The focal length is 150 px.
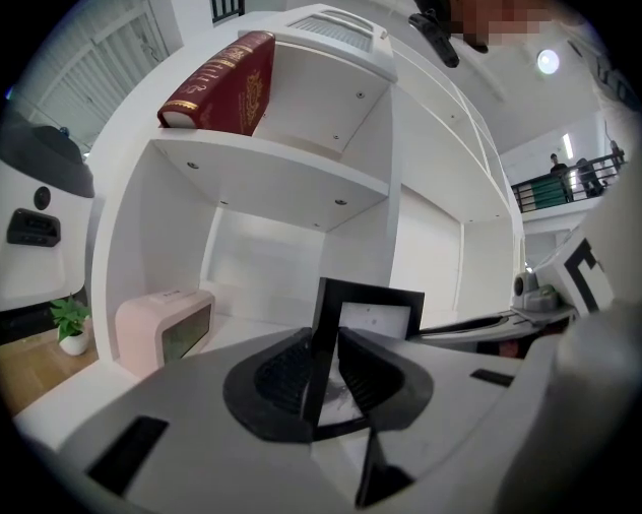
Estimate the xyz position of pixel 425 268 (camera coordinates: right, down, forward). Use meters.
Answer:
(0.398, 0.046, 0.519)

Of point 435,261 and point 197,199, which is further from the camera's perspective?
point 435,261

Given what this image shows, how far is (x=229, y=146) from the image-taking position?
10.5 centimetres

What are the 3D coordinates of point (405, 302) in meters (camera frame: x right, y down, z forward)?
(0.085, 0.046, 0.138)

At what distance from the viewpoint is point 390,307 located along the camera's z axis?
0.136 m

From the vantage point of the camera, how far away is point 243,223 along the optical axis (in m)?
0.356

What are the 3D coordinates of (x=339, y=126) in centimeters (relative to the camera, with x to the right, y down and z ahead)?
(4.3, -30.4, 29.0)

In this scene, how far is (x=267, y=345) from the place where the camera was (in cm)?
7.7

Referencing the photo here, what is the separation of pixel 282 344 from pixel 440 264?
0.700m

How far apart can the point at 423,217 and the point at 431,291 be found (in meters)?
0.294

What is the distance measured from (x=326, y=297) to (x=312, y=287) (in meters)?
0.271

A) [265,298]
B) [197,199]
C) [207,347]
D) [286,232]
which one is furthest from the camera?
[286,232]

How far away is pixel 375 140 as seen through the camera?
193mm

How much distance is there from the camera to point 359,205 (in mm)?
181

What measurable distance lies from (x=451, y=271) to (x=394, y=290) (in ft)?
2.227

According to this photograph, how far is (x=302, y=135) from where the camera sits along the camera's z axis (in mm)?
337

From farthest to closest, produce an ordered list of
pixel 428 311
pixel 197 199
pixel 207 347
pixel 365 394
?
pixel 428 311 > pixel 197 199 > pixel 207 347 > pixel 365 394

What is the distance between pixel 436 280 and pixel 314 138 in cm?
66.8

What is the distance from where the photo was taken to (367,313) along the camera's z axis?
0.130 meters

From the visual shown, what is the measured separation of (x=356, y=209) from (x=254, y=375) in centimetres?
19.6

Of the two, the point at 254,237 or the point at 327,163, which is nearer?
the point at 327,163

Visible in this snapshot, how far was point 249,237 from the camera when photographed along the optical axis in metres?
0.356

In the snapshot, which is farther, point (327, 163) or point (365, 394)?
point (327, 163)
